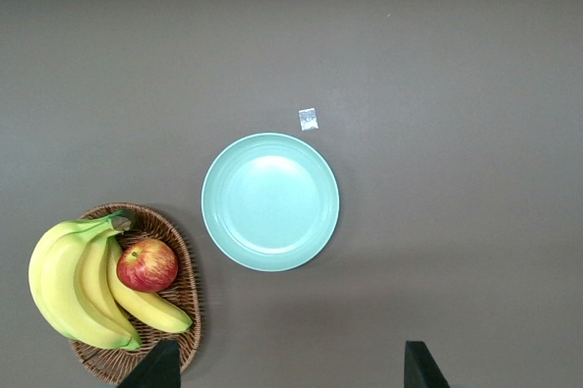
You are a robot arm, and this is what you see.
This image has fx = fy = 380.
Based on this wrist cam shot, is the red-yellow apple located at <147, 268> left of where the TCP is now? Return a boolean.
True
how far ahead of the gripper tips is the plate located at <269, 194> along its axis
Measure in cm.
About 40.0 cm
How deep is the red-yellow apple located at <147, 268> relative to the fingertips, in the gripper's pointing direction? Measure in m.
About 0.345 m
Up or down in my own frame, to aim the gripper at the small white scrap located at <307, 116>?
Up
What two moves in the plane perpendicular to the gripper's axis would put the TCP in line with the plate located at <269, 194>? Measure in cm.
6.0 cm to the left, 4.2 cm up
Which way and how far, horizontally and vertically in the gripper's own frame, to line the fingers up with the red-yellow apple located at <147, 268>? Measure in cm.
22.0 cm to the left, 5.5 cm down
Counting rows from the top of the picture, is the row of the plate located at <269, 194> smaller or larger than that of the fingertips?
Smaller
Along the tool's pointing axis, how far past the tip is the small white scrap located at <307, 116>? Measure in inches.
About 16.0 in
